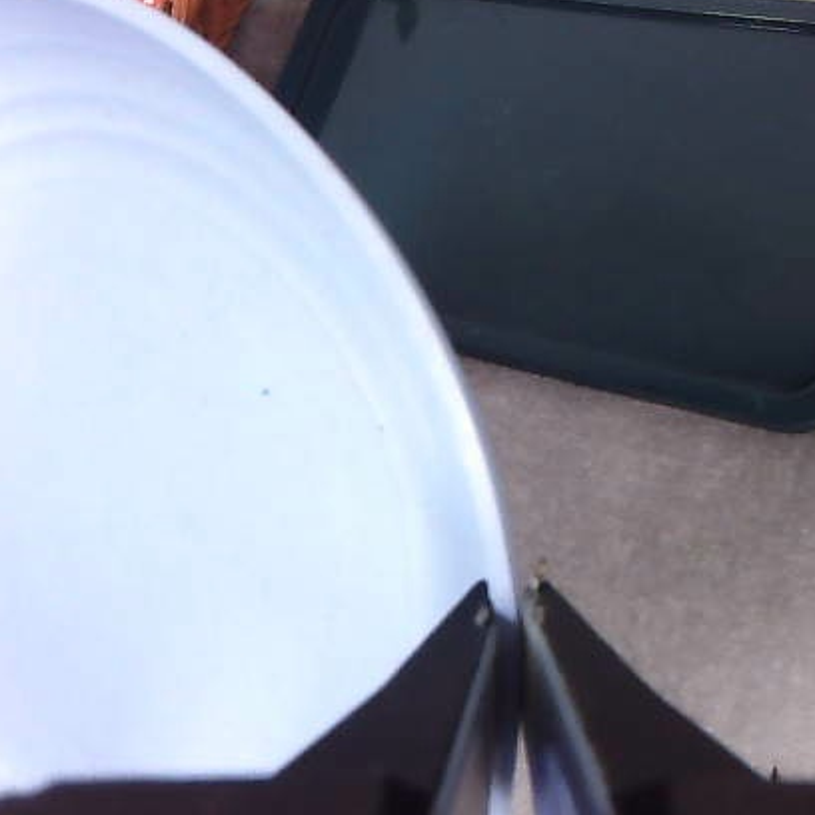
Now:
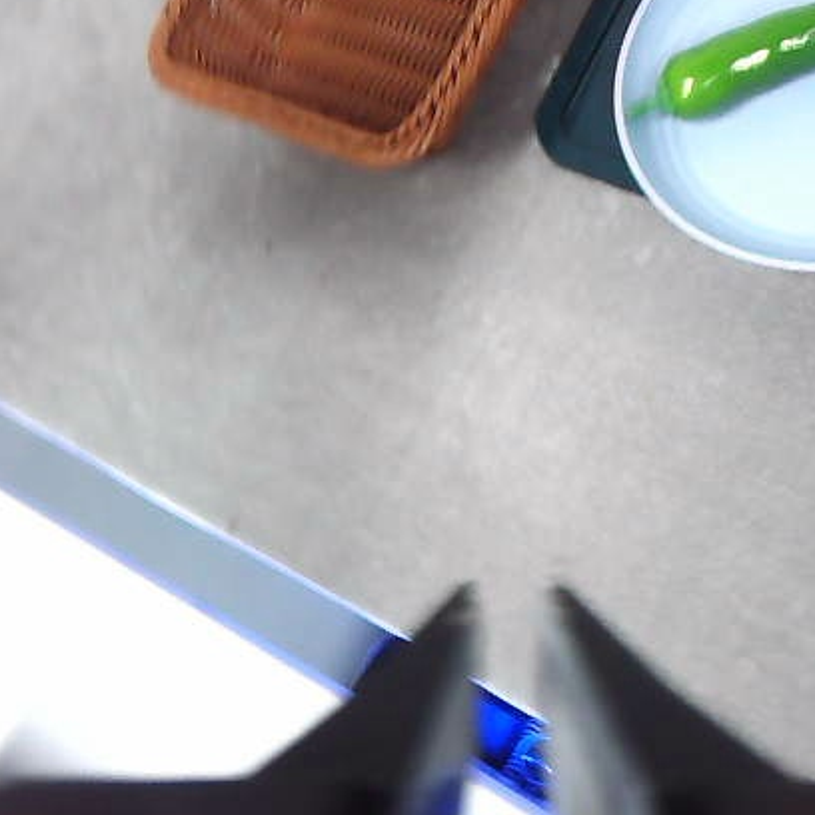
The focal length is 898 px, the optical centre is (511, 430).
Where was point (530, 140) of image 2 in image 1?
hidden
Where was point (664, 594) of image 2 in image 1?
out of view
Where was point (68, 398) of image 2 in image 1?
out of view
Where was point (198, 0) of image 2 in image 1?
out of view
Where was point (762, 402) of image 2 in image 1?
hidden
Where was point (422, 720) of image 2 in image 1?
on the gripper
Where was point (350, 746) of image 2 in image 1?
on the gripper
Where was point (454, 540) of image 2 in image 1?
hidden
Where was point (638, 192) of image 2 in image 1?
hidden
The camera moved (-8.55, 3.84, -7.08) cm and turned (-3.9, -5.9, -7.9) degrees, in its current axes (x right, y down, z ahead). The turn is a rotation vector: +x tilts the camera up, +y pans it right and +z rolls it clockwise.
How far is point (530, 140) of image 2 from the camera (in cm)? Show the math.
In image 1: hidden, so can't triangulate
Estimated depth ≈ 46.8 cm
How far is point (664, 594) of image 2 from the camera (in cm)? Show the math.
In image 1: out of view, so can't triangulate
Estimated depth ≈ 39.2 cm
